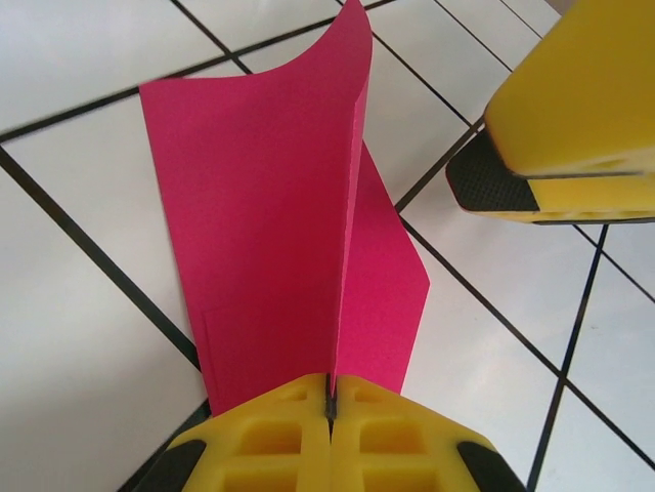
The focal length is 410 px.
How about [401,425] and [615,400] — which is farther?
[615,400]

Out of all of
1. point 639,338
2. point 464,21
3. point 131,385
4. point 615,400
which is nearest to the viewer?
point 131,385

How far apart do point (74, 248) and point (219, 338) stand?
0.159 feet

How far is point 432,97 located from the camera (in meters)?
0.23

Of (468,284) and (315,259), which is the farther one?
(468,284)

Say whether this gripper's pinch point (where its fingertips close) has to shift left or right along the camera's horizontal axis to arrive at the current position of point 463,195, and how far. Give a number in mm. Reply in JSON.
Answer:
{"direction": "right", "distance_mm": 38}

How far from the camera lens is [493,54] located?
0.30 meters

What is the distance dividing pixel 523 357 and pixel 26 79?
0.690 feet

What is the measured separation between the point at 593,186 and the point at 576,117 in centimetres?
6.0

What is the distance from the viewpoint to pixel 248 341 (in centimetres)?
12.1

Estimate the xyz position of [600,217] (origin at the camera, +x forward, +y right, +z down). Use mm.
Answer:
(116, 80, -9)

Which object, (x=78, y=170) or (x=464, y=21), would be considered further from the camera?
(x=464, y=21)

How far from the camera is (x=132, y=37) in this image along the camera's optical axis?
0.16 m

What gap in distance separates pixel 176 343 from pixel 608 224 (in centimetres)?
26.1

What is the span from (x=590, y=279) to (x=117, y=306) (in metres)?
0.22

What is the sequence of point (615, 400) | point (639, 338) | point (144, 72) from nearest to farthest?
point (144, 72) → point (615, 400) → point (639, 338)

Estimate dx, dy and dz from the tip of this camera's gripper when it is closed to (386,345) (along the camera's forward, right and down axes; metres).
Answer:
(0.049, 0.020, 0.000)

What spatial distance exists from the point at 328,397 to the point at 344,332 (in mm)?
60

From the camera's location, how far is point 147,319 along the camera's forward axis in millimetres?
114

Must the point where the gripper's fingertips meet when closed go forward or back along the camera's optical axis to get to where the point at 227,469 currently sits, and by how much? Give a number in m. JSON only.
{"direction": "back", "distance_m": 0.035}

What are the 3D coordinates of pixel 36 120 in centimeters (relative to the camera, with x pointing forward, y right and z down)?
(12.7, -9.2, -4.1)

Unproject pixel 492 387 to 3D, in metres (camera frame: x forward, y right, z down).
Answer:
(0.153, 0.064, 0.053)

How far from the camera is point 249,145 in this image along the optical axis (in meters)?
0.15

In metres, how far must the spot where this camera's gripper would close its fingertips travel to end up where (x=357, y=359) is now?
0.04

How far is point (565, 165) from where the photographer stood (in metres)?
0.07

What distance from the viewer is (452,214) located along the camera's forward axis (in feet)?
0.63

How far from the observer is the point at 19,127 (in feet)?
0.41
